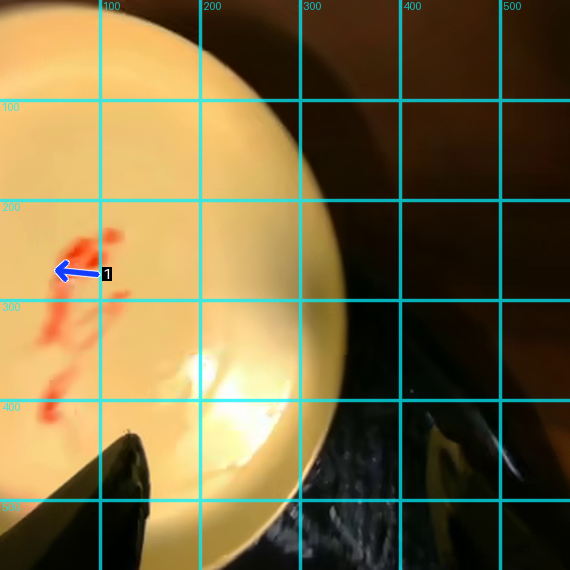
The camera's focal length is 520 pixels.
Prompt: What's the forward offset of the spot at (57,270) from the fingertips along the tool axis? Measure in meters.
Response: 0.095 m

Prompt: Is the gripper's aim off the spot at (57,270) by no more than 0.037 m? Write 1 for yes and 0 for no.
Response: 0

